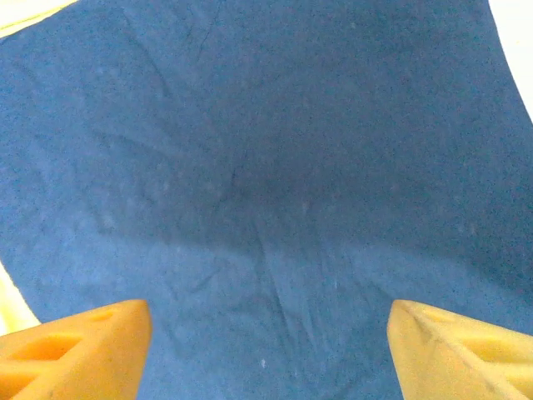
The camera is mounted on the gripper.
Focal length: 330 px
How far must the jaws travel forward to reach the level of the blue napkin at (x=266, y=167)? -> approx. 1.7 inches
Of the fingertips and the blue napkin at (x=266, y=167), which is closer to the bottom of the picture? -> the fingertips
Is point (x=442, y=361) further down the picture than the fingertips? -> yes
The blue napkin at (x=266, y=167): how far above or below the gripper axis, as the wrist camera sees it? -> up 1.2 inches
